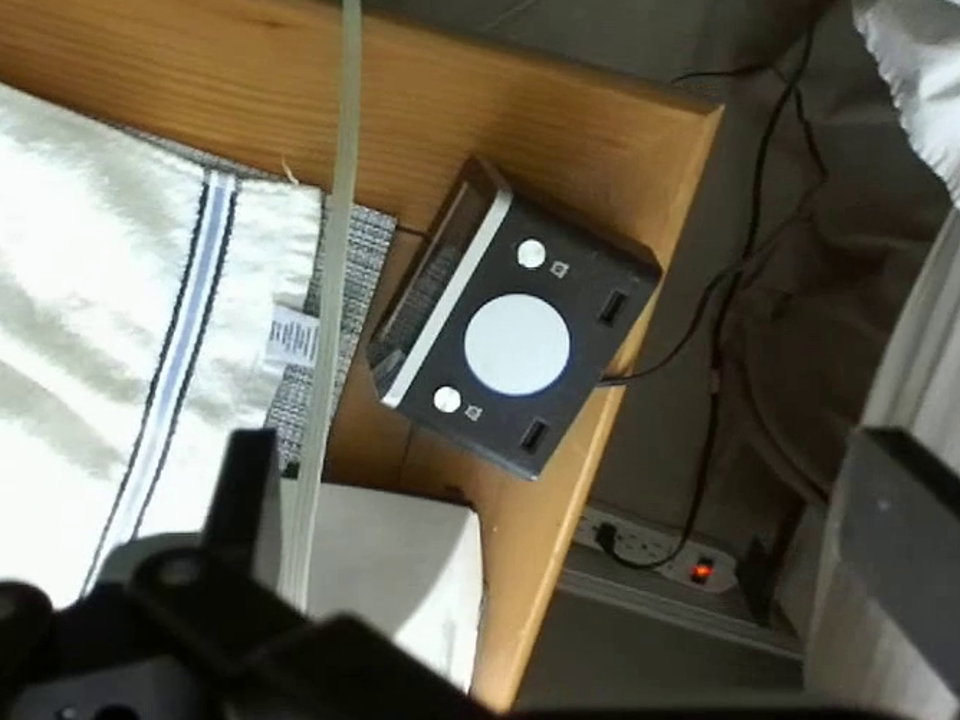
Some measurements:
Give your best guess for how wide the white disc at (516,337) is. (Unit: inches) I'd estimate 1.6in.
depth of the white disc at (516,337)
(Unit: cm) The depth is 39.8cm.
